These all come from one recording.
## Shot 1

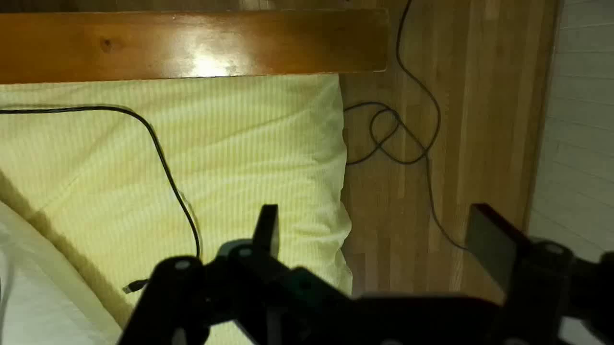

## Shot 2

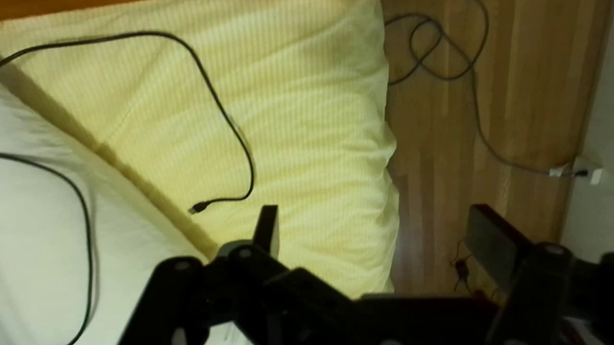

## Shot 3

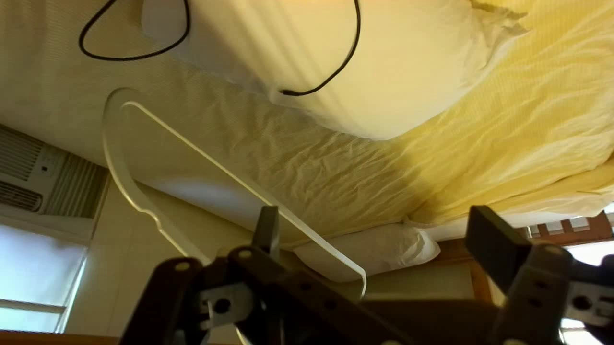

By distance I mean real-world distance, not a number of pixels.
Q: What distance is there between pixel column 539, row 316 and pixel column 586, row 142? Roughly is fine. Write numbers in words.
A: One hundred twenty-six centimetres.
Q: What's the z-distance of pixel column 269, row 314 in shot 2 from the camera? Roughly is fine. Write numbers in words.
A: Ten centimetres.
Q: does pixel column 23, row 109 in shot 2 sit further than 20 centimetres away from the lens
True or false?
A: True.
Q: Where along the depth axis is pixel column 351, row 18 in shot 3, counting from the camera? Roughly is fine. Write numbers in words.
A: Forty-nine centimetres.
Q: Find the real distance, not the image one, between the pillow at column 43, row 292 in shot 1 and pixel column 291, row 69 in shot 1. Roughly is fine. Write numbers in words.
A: Forty-one centimetres.
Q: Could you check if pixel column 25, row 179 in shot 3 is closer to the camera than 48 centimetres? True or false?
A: False.
